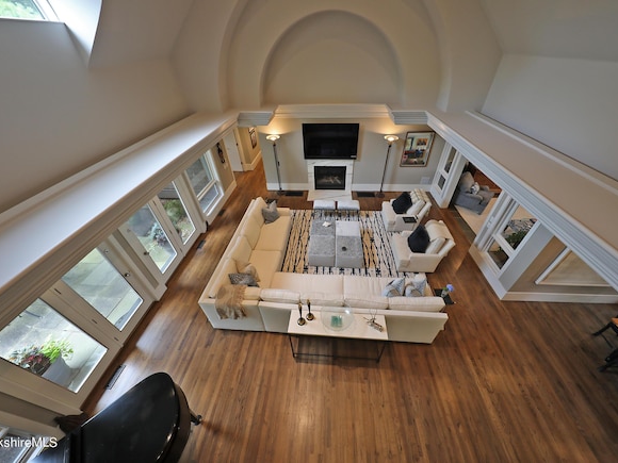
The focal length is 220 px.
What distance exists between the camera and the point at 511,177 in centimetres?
265

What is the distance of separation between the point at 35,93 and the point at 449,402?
6042 millimetres

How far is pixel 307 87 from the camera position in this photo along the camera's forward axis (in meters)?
5.68

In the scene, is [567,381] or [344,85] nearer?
[567,381]

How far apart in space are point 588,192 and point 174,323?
5.91 meters

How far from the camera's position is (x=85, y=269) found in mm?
3149

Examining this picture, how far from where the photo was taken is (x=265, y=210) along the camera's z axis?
520cm

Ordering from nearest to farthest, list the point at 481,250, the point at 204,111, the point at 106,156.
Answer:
1. the point at 106,156
2. the point at 481,250
3. the point at 204,111

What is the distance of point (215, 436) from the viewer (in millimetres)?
2707

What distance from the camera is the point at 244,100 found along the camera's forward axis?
5.48 metres

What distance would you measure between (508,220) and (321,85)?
16.7ft

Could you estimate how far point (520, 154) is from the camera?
10.1ft

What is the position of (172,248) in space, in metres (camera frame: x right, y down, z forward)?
(-2.83, 0.35, 4.77)

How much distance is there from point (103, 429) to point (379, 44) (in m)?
7.48

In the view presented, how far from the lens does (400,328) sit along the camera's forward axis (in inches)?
126

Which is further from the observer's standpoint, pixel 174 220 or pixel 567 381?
pixel 174 220

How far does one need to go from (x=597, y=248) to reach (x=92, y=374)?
582 centimetres

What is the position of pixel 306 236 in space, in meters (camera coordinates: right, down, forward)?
(-0.04, 0.12, 5.38)

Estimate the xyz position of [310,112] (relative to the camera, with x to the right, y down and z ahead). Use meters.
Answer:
(0.07, -2.97, 5.54)

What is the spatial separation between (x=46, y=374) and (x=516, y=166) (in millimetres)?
6254

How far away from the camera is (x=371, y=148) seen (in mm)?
6141

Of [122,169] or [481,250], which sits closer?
[122,169]

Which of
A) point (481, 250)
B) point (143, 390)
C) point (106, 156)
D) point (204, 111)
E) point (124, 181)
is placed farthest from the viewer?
point (204, 111)
